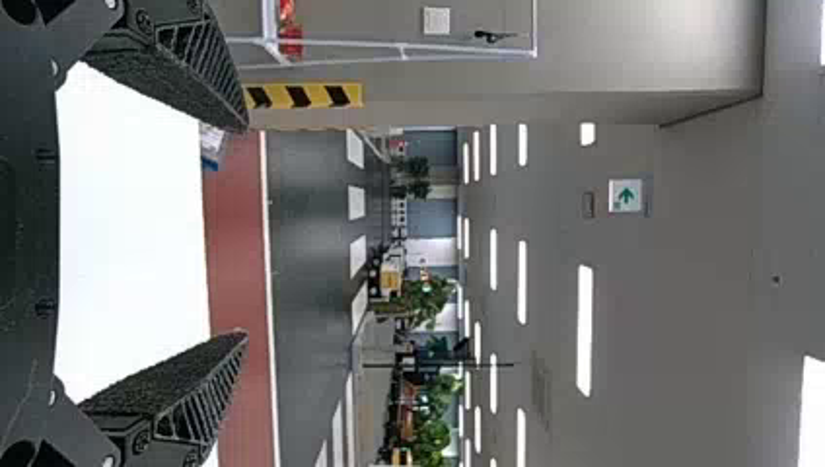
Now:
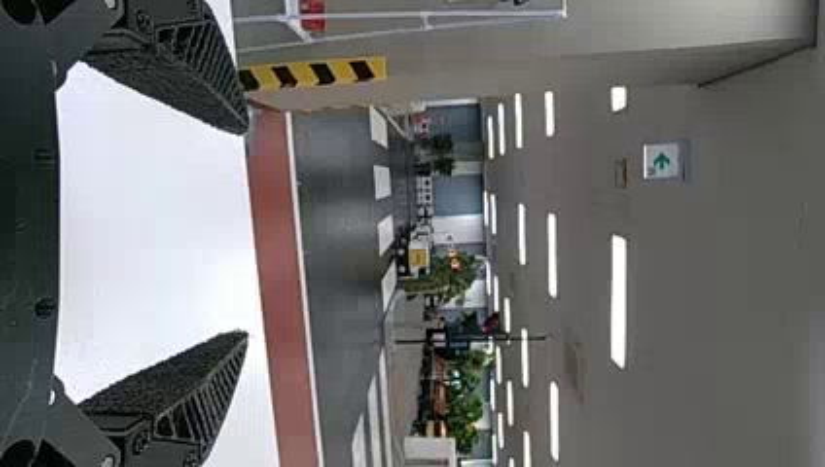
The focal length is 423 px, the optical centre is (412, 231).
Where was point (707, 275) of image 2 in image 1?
[667, 307]
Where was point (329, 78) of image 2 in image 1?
[305, 102]
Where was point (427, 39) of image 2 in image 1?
[403, 69]
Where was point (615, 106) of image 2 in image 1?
[584, 140]
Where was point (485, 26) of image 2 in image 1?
[460, 60]
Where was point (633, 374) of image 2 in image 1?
[598, 403]
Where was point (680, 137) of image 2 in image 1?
[643, 173]
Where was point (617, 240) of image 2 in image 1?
[584, 269]
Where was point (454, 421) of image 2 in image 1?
[420, 448]
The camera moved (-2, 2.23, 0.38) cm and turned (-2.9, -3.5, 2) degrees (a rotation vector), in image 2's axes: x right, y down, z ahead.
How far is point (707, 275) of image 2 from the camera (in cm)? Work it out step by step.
In image 1: (667, 307)
Lens distortion: small
Without the rotation = (667, 307) rotated by (2.9, 3.5, -2) degrees = (704, 278)
Disparity in x = 704 - 707 = -3 px, too small to triangulate
Depth by eye ≈ 268.4 cm
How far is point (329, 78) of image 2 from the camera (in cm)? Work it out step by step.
In image 1: (305, 102)
Lens distortion: small
Without the rotation = (305, 102) rotated by (2.9, 3.5, -2) degrees = (326, 84)
Disparity in y = 84 - 78 = 6 px, too small to triangulate
Depth by eye ≈ 202.3 cm
